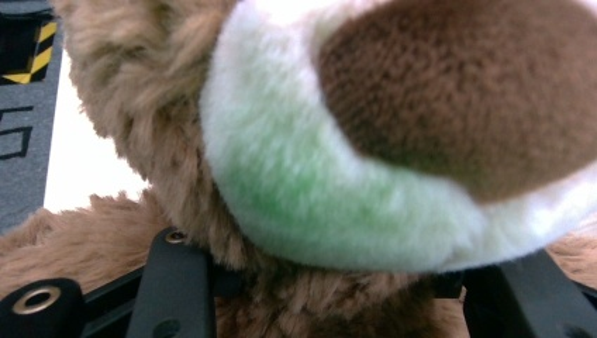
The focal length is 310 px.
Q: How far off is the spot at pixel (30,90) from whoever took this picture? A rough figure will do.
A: I'd say 42 in.
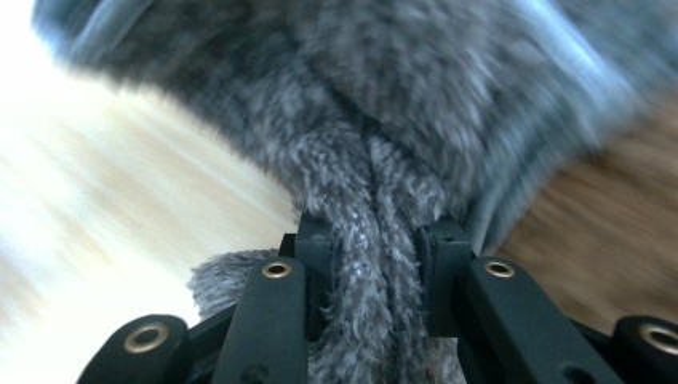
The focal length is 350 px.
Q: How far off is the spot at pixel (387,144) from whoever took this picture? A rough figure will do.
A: I'd say 4 in.
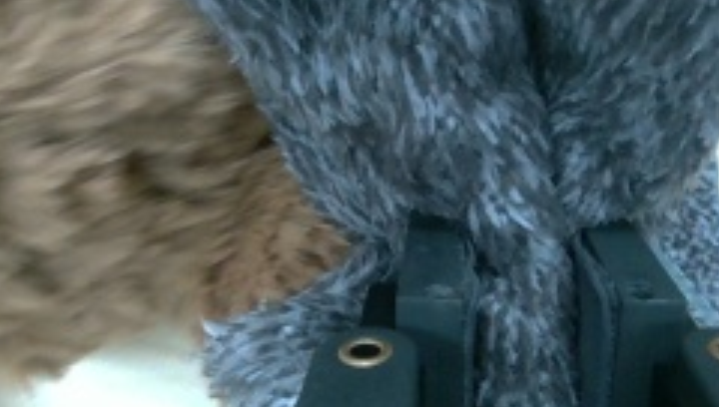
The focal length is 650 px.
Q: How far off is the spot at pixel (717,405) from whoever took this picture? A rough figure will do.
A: I'd say 2 in.
